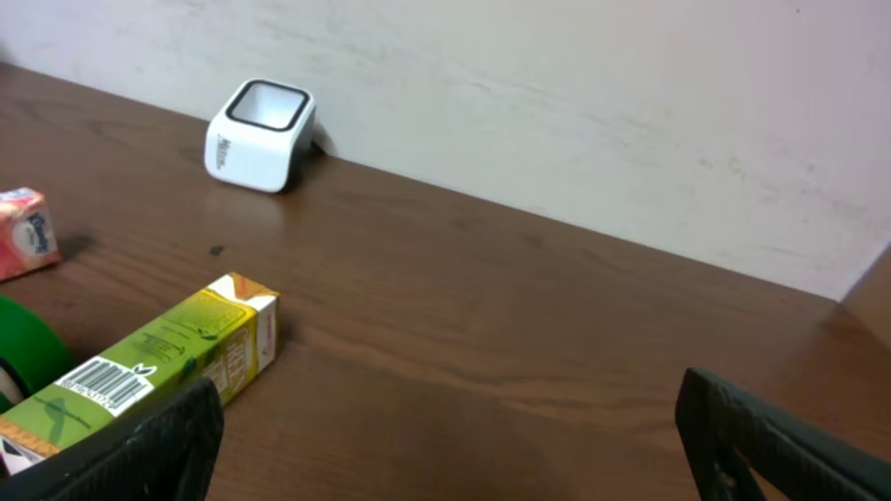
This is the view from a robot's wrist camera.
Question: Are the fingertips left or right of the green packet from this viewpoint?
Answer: right

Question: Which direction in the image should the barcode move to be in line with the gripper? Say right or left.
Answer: right

